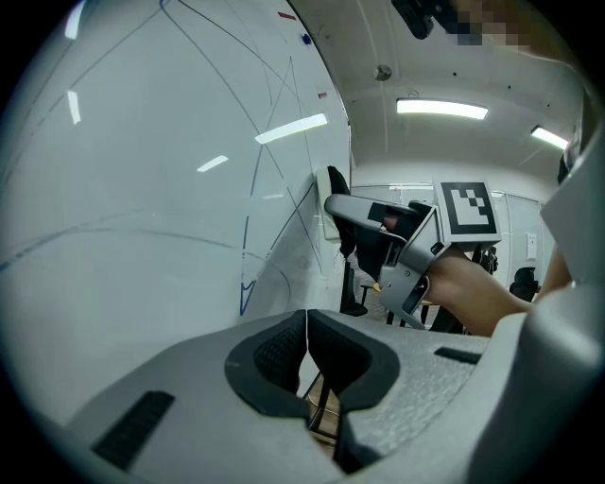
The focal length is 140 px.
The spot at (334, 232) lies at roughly 178 mm from the camera.
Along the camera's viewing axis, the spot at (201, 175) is 70 mm out.
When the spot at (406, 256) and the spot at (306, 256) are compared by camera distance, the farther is the spot at (306, 256).
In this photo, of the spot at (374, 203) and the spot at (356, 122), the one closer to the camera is the spot at (374, 203).
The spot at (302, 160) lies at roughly 175 mm from the camera.
